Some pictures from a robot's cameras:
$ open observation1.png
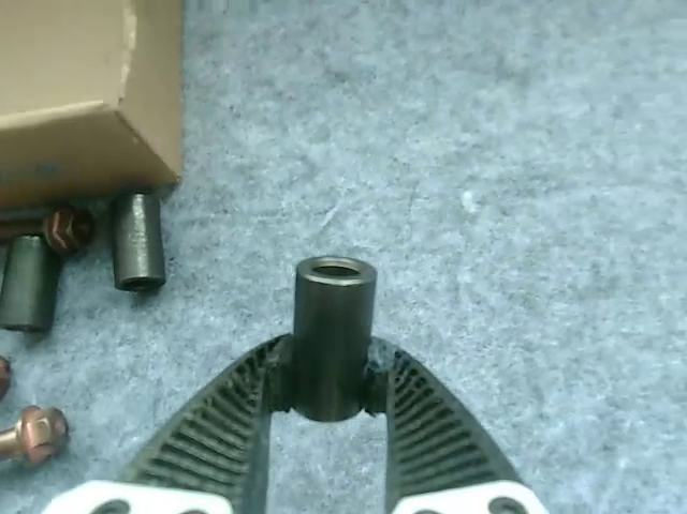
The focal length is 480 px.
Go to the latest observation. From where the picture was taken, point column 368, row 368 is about 112 millimeters away.
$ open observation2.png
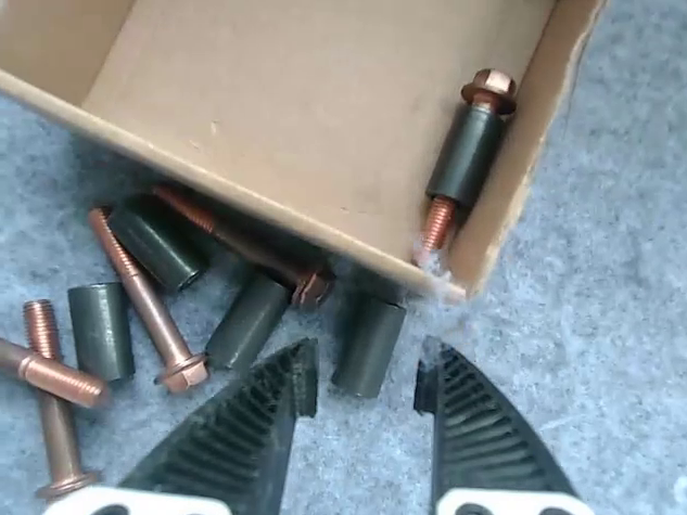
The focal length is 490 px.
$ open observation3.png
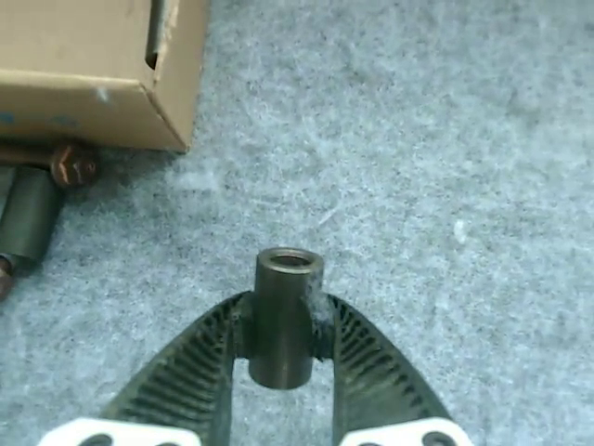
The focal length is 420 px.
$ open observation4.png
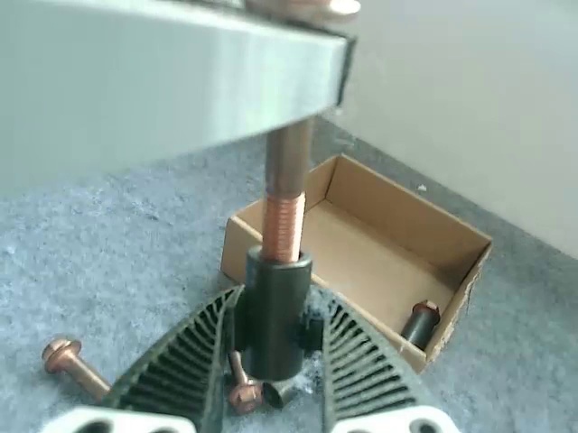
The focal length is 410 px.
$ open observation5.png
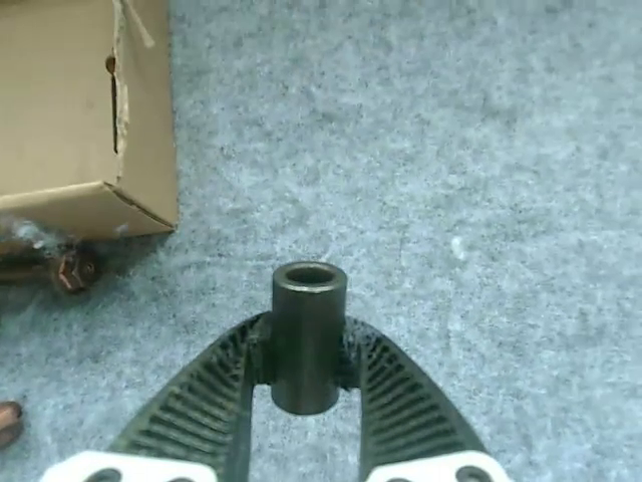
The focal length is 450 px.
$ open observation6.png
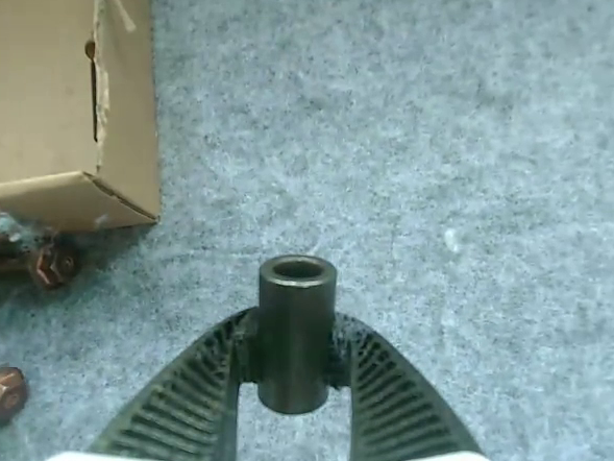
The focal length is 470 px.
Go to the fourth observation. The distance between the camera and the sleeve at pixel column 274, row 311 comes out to 106 millimeters.
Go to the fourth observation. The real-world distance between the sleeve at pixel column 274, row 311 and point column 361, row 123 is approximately 461 millimeters.
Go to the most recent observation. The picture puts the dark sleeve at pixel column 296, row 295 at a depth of 102 millimeters.
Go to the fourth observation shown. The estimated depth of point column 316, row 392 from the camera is 254 millimeters.
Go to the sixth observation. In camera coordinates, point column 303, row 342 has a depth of 105 millimeters.
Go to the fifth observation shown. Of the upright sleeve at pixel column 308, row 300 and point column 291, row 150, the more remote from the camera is point column 291, row 150.
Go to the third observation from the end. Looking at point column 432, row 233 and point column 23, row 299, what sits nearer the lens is point column 23, row 299.
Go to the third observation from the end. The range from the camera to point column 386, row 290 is 335 millimeters.
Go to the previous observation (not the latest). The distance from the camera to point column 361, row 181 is 193 millimeters.
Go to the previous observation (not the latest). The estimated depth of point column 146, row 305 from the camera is 191 millimeters.
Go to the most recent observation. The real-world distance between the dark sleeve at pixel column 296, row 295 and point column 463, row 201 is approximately 107 millimeters.
